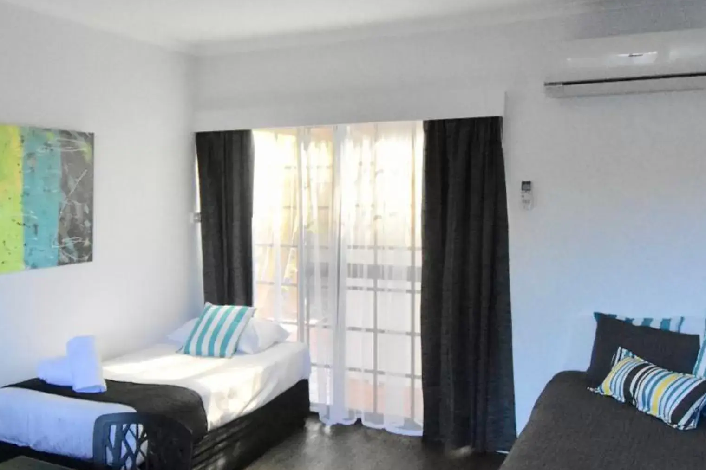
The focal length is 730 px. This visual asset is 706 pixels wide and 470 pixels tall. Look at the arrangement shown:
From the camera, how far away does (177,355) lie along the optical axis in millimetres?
4450

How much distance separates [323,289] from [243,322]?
63cm

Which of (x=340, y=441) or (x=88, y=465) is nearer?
(x=88, y=465)

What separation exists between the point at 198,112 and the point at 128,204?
974 millimetres

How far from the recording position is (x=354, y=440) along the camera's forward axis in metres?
4.59

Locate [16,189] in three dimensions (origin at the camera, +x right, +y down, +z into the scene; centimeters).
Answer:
(-175, -24, 367)

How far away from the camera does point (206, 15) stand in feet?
13.7

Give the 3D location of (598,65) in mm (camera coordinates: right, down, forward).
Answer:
(1244, -869, 3959)

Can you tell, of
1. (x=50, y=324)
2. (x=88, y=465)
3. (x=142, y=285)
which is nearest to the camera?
(x=88, y=465)

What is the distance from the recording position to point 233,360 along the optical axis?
4344 millimetres

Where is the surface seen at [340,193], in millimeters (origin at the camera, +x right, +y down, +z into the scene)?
(-95, -266, 4791)

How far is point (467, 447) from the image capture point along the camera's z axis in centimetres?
448

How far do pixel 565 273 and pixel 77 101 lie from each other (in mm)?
2967

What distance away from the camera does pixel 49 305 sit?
396cm

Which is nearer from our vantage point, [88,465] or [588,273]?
[88,465]

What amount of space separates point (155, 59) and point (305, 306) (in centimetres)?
193

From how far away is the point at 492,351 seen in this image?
4.40 meters

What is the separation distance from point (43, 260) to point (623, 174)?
10.5ft

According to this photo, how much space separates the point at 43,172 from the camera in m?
3.85

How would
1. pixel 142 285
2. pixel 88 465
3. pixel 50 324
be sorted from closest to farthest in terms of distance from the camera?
pixel 88 465
pixel 50 324
pixel 142 285

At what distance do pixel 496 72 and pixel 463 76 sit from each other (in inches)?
7.5

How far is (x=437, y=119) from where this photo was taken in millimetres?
4483
